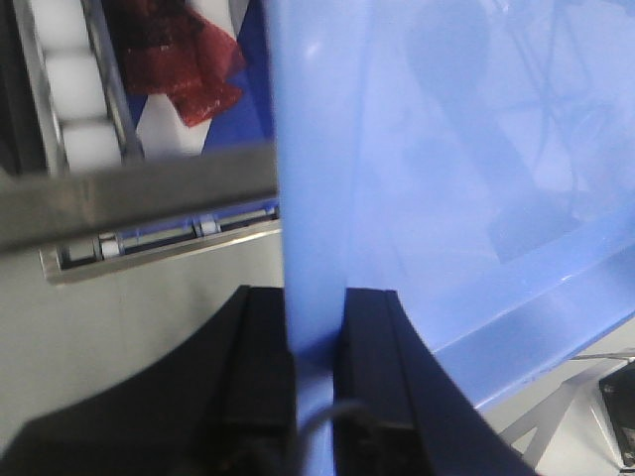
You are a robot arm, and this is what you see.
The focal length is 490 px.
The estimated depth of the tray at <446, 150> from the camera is 185 mm.
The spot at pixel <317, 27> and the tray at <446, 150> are 125 mm apart.
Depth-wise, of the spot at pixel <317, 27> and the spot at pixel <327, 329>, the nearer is the spot at pixel <317, 27>.
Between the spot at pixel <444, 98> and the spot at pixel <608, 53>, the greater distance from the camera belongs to the spot at pixel <608, 53>.
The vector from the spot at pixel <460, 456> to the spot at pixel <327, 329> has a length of 41 mm.
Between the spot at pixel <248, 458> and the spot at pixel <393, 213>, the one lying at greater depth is the spot at pixel <393, 213>.
